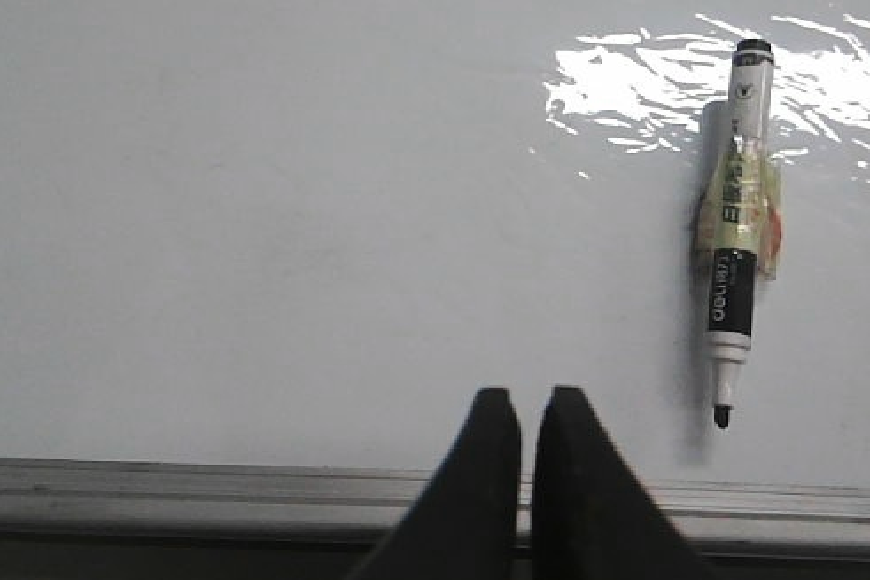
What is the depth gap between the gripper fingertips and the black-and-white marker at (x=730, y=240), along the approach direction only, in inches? 6.7 inches.
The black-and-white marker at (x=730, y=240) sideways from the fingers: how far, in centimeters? 6.9 centimeters to the right.
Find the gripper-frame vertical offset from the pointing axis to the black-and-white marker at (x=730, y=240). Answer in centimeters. 4.2 centimeters down.
